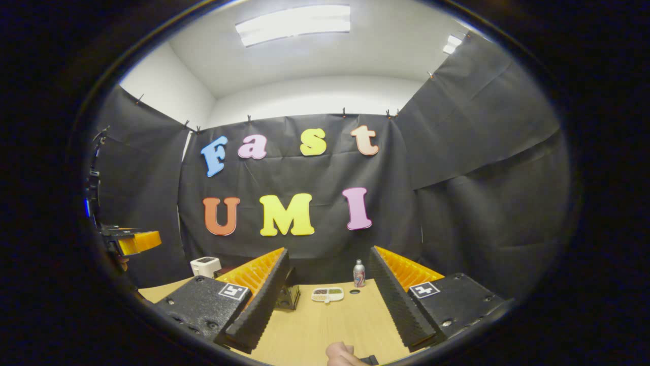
Query: What distance is the surface at (266, 134) from the camera at?
Result: Roughly 116.2 centimeters
Query: how far the surface at (363, 254) from the surface at (356, 153)
Result: Roughly 78.7 centimeters
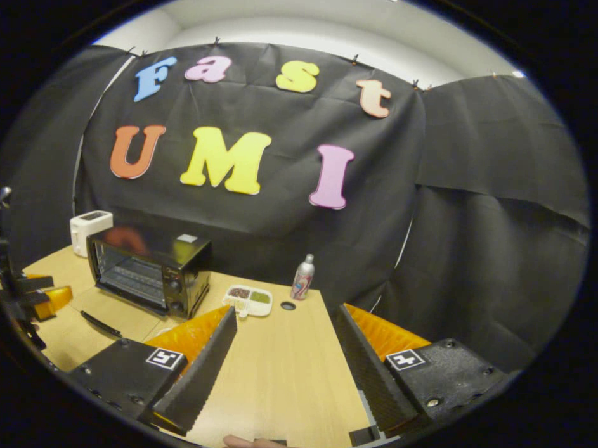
Query: What distance is the surface at (132, 320) from the camera at?
Result: Roughly 33.5 centimeters
Query: how far the surface at (398, 234) from the surface at (184, 201)
Result: Roughly 99.2 centimeters
